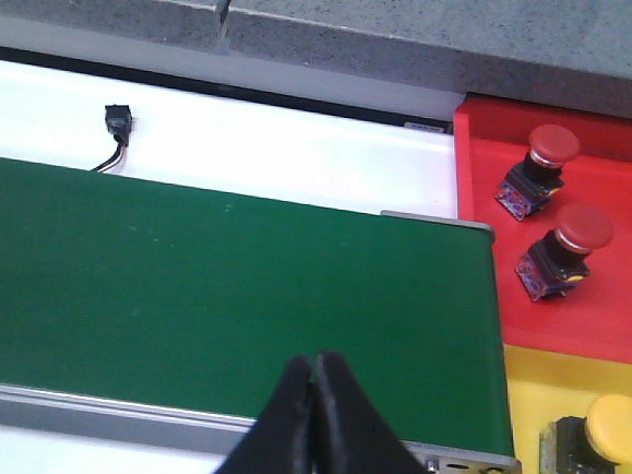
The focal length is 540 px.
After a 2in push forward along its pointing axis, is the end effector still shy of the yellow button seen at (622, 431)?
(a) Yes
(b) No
a

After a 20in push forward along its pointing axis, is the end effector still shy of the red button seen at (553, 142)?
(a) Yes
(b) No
b

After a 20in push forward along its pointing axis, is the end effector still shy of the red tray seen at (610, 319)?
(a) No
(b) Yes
a

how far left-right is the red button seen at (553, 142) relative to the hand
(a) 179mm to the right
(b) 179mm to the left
a

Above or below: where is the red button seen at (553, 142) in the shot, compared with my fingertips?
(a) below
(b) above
b

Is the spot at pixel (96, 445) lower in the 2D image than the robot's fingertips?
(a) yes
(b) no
a

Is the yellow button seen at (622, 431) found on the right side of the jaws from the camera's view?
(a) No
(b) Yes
b

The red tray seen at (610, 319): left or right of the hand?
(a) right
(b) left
a

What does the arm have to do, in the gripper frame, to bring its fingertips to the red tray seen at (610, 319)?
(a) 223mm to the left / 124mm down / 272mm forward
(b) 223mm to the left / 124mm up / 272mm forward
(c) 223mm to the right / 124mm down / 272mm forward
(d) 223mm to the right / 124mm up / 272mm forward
c

